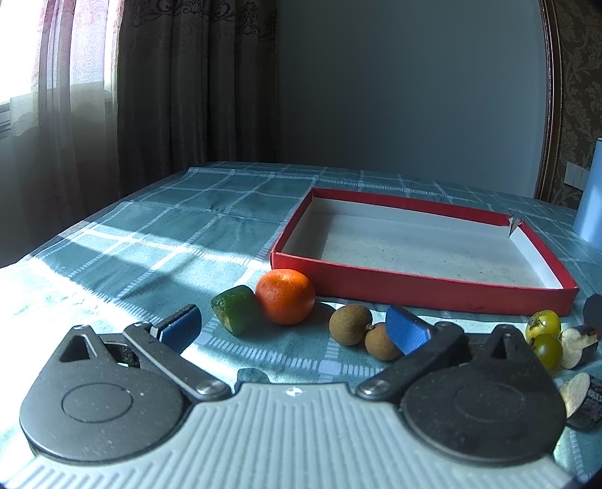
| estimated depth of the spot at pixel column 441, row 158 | 105.7 centimetres |
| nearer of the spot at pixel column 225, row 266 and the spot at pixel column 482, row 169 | The spot at pixel column 225, row 266 |
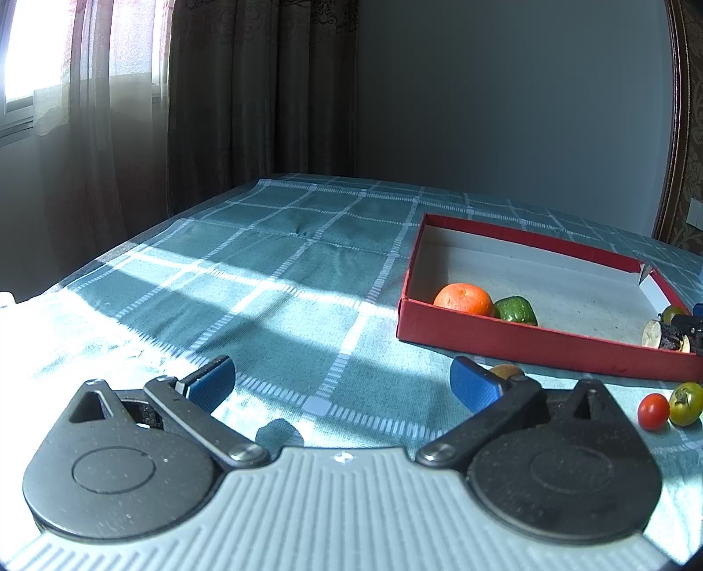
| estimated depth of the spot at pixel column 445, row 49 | 96.9 centimetres |
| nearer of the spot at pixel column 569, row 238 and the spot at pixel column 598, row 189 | The spot at pixel column 569, row 238 |
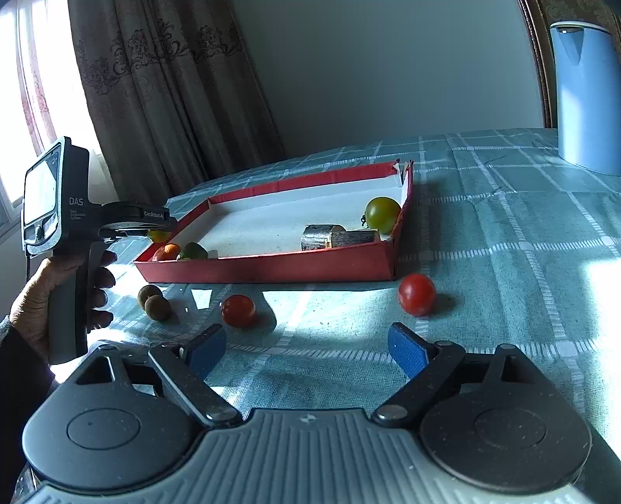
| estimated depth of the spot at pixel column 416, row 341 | 9.8 centimetres |
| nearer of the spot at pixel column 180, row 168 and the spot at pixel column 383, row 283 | The spot at pixel column 383, row 283 |
